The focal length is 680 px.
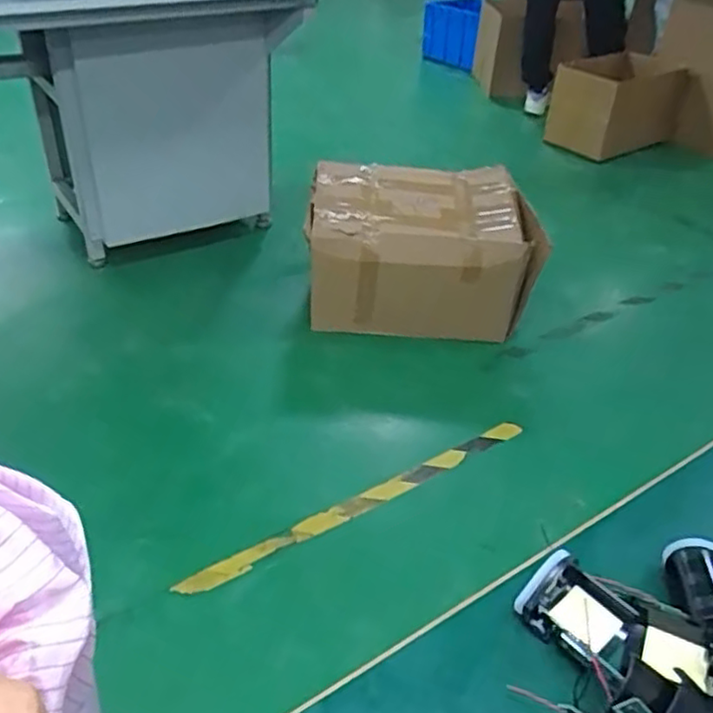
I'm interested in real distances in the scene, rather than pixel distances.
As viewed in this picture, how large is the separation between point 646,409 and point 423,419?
1.929 ft

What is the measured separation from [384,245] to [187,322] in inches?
23.12

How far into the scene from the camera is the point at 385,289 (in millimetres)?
1726

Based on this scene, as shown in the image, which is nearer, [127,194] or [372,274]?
[372,274]

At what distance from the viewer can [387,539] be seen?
1.26 meters

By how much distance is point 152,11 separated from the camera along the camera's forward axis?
1571 mm

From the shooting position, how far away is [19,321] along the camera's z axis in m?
1.69

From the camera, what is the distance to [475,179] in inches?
73.40

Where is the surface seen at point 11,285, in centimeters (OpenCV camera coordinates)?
(-93.9, -19.3, 186.1)

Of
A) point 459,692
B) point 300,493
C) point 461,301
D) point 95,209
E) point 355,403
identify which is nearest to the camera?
point 459,692

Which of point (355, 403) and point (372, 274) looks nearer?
point (355, 403)

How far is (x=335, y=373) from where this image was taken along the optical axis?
5.325ft

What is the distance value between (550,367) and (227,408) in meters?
0.77

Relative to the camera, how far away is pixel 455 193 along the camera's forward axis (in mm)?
1827

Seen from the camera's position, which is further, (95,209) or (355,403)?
(95,209)

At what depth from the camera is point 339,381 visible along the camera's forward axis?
1.60 m

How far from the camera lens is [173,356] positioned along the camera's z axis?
1.64 m

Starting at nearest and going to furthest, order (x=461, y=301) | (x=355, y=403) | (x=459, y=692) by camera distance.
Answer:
(x=459, y=692) < (x=355, y=403) < (x=461, y=301)

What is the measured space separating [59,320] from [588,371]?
4.428ft

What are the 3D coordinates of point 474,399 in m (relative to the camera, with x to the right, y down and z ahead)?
(0.268, 0.098, 1.557)

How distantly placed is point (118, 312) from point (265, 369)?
1.512 ft

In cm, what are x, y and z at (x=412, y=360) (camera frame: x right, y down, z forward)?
(13.2, 0.9, 161.7)

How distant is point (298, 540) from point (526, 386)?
0.67 m
